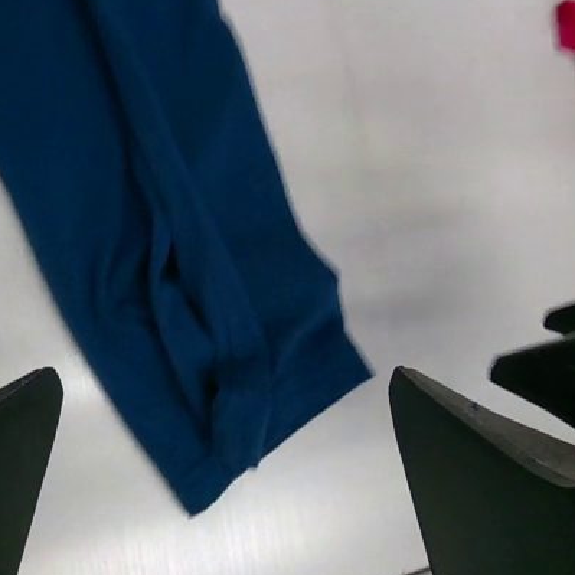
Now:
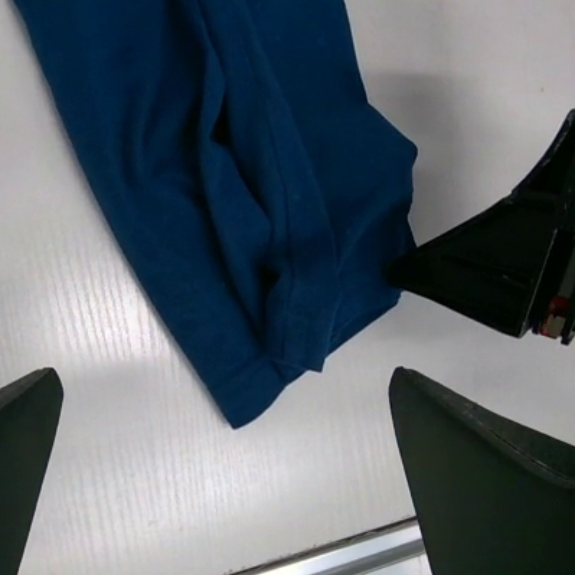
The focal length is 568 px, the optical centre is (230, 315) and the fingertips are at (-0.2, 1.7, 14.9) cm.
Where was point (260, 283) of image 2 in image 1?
[205, 395]
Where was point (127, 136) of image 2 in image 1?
[93, 280]
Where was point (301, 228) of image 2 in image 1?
[240, 347]
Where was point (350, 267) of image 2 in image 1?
[282, 378]
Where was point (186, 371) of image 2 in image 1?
[148, 468]
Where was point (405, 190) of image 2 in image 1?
[329, 310]
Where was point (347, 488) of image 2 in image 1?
[293, 568]
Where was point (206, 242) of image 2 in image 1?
[161, 362]
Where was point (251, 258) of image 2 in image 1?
[198, 374]
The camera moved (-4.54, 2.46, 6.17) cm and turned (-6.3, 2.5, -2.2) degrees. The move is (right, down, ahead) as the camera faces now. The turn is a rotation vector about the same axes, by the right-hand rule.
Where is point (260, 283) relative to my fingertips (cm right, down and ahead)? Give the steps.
Same point in image 1: (205, 395)
Lens distortion: small
Corrected for the turn = (205, 395) rotated by (6.3, -2.5, 2.2) degrees = (179, 331)
Disparity in x = 179 - 260 = -81 px
Pixels from centre = 179 - 230 = -51 px
Depth = (focal length × move right - pixels from centre × move ahead) / disparity = (568 × (-4.54) - (-51) × 6.17) / (-81) = (-2578.72 - (-314.67)) / (-81) = -2264.05 / (-81) = 28.0 cm
Right of the camera = (x - centre x) × depth / focal length = (260 - 230) × 28.0 / 568 = 1.5 cm
Down from the camera = (y - centre y) × depth / focal length = (283 - 315) × 28.0 / 568 = -1.6 cm
Offset = (right, down, depth) - fingertips = (1.5, -1.6, 28.0) - (-0.2, 1.7, 14.9) = (1.7, -3.3, 13.1) cm
Would closing now pinch that exact spot? no
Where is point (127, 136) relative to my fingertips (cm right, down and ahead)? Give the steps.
Same point in image 1: (93, 280)
Lens distortion: small
Corrected for the turn = (93, 280) rotated by (6.3, -2.5, 2.2) degrees = (67, 210)
Disparity in y = 210 - 136 = 74 px
Pixels from centre = 210 - 315 = -105 px
Depth = (focal length × move down - pixels from centre × move ahead) / disparity = (568 × 2.46 - (-105) × 6.17) / 74 = (1397.28 - (-647.85)) / 74 = 2045.13 / 74 = 27.6 cm
Right of the camera = (x - centre x) × depth / focal length = (127 - 230) × 27.6 / 568 = -5.0 cm
Down from the camera = (y - centre y) × depth / focal length = (136 - 315) × 27.6 / 568 = -8.7 cm
Offset = (right, down, depth) - fingertips = (-5.0, -8.7, 27.6) - (-0.2, 1.7, 14.9) = (-4.8, -10.4, 12.7) cm
Would closing now pinch that exact spot? no
